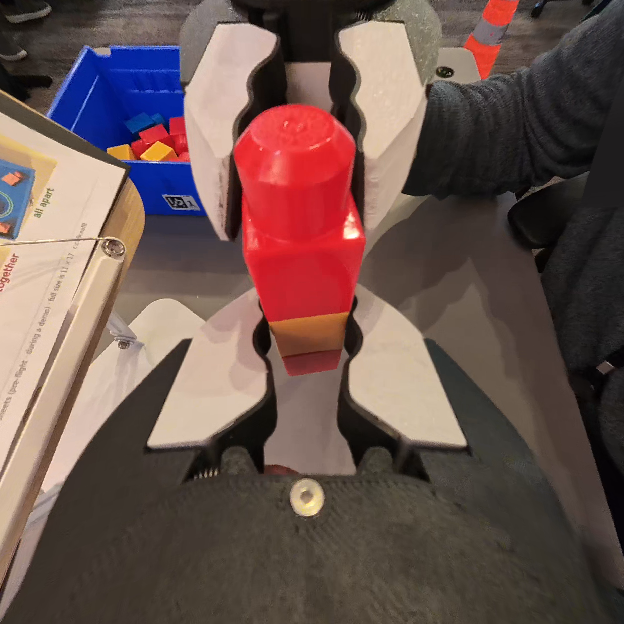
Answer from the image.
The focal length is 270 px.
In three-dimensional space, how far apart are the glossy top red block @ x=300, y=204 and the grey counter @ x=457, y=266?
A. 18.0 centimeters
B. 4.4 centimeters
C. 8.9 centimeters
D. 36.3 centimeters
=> D.
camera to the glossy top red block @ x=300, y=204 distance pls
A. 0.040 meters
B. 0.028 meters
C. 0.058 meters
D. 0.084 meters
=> C.
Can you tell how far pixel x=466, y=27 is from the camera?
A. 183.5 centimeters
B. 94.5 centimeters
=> A.
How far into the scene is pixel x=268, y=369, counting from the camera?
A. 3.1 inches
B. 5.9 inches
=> A.
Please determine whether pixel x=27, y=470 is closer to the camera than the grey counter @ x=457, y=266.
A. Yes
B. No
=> A.
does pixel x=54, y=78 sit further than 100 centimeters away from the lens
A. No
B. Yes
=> B.
